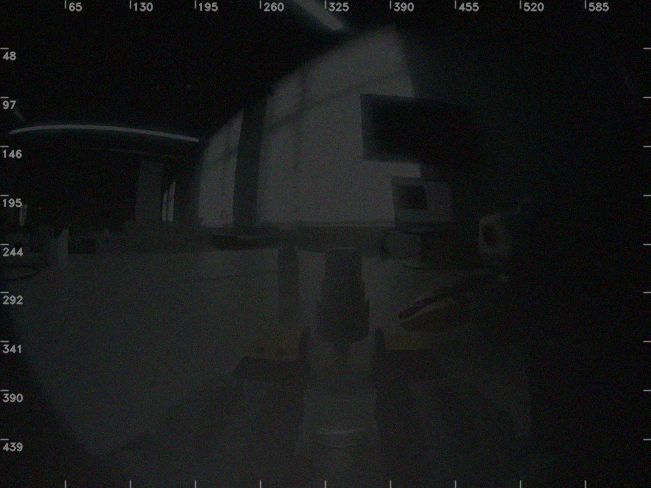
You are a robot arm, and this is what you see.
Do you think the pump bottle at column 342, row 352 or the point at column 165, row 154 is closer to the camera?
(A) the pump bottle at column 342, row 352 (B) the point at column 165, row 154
A

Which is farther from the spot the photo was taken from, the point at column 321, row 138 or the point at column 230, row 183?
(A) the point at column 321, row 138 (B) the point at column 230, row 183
B

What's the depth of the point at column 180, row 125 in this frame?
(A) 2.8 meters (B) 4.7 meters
A

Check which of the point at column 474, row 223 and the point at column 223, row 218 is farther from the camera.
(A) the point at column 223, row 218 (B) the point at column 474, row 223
A

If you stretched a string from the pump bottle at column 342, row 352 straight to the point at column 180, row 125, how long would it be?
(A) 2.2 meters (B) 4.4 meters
B

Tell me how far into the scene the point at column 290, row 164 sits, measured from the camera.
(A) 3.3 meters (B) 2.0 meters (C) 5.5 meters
B

